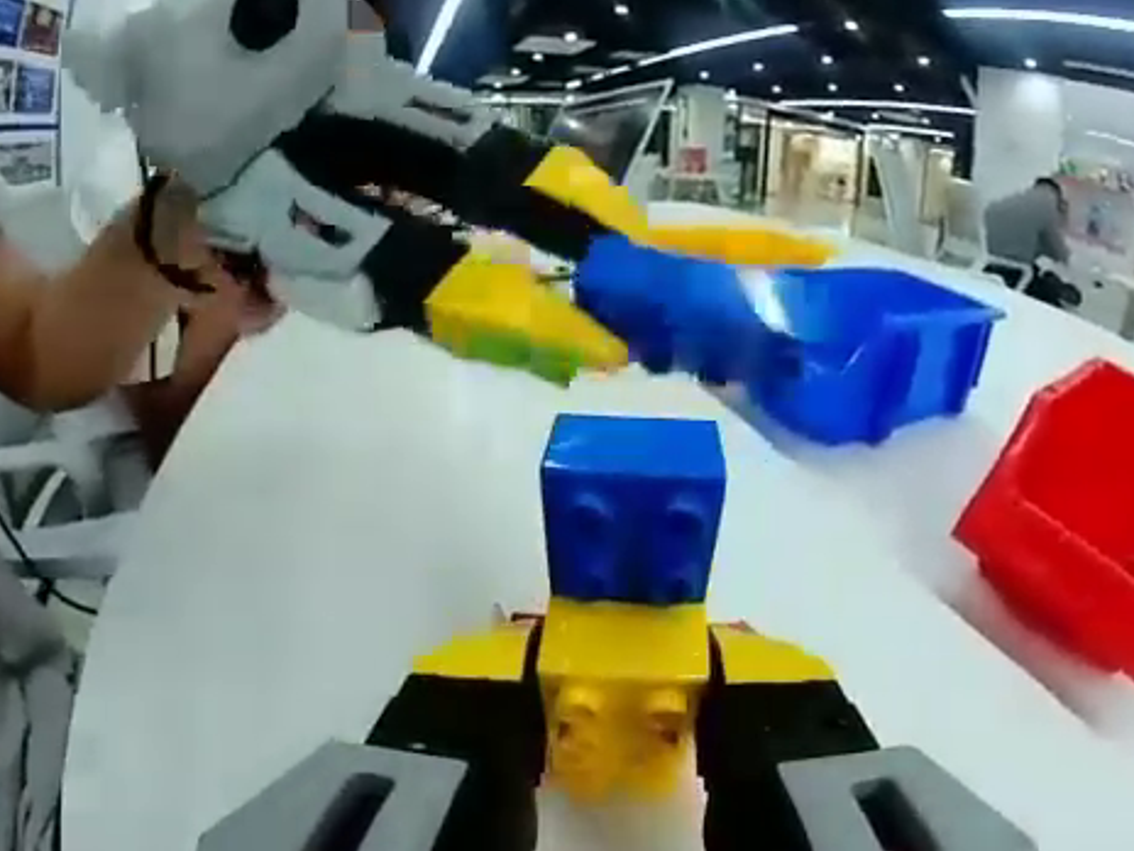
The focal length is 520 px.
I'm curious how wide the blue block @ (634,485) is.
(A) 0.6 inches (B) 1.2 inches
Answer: (B)
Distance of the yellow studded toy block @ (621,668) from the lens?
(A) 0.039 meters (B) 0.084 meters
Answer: (B)
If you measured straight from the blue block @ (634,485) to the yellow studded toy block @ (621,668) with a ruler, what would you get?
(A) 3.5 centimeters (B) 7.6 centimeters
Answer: (A)
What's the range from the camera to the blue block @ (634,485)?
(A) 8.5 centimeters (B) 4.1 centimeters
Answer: (A)
